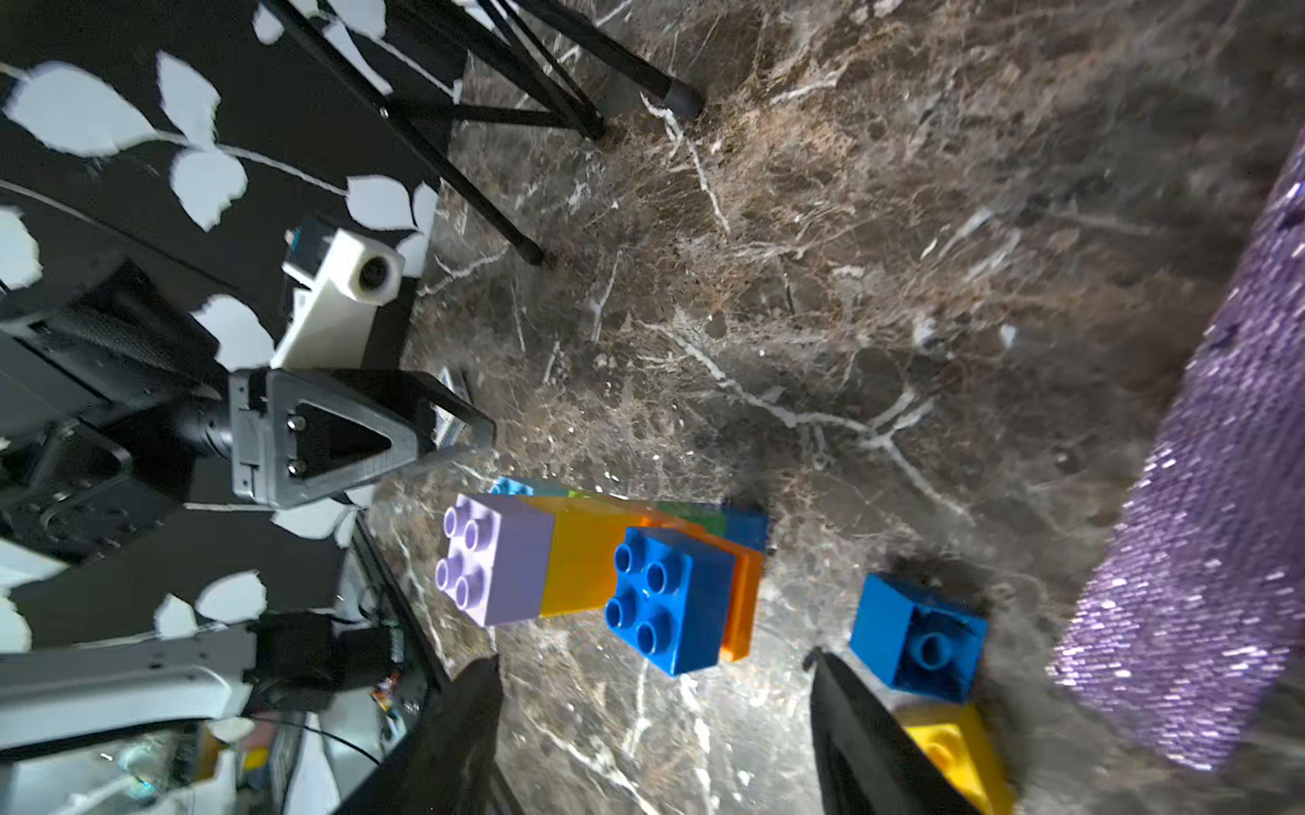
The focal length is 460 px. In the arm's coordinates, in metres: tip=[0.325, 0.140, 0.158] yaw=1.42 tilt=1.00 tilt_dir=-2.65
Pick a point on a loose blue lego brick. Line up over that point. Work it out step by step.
Loose blue lego brick: pixel (918, 642)
Where the gripper would land: (866, 620)
Offset right in the image: about 0.018 m
Offset up in the image: about -0.005 m
Image right, in the arm's axes = (cos(yaw), sin(yaw)) = (cos(1.42), sin(1.42)) = (0.150, 0.989)
Image up, in the arm's axes = (-sin(yaw), cos(yaw)) = (-0.989, 0.150)
Move = offset right * image right + offset up * image up = 0.018 * (0.150, 0.989) + (-0.005) * (-0.989, 0.150) = (0.008, 0.017) m
Target = tip + move = (0.325, 0.140) + (0.008, 0.017) = (0.333, 0.157) m
Distance to move = sqrt(0.008^2 + 0.017^2) = 0.019 m
Already lined up (within 0.02 m)? 0.019 < 0.02, so yes
